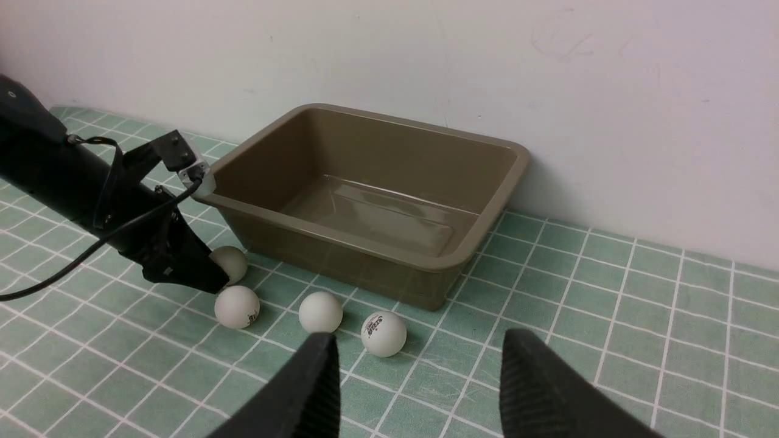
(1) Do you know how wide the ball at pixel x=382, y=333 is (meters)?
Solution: Close to 0.039 m.
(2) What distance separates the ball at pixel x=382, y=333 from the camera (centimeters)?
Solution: Depth: 47.8 cm.
